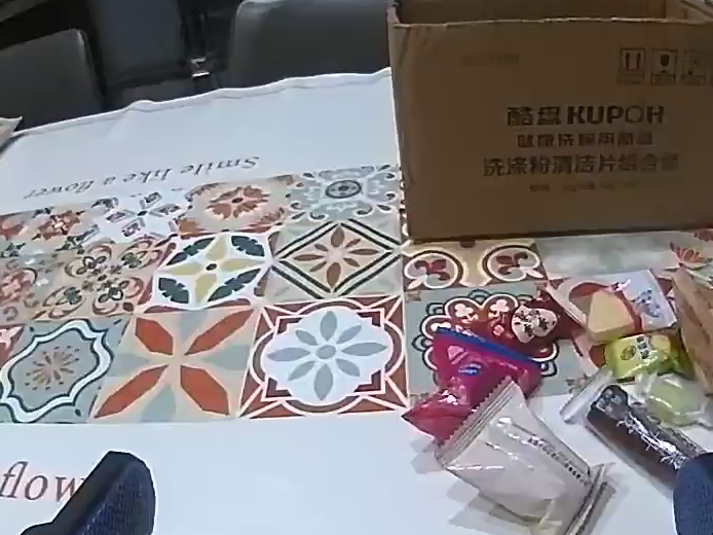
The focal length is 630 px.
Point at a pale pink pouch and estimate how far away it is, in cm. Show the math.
Pixel: (525, 471)
Opposite edges: (499, 507), (563, 443)
Size in the image = sqrt((563 - 499)^2 + (507 - 443)^2) = 91 px
True size: about 3.6 cm
Depth = focal length * true size / size in the image = 630 * 3.6 / 91 = 24.9 cm
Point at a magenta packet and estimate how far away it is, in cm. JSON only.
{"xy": [474, 371], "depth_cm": 28.1}
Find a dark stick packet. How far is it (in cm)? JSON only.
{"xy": [643, 440], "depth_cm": 26.3}
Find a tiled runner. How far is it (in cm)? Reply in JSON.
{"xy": [63, 320], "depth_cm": 39.6}
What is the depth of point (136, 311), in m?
0.397
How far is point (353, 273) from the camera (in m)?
0.413
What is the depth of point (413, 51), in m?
0.353
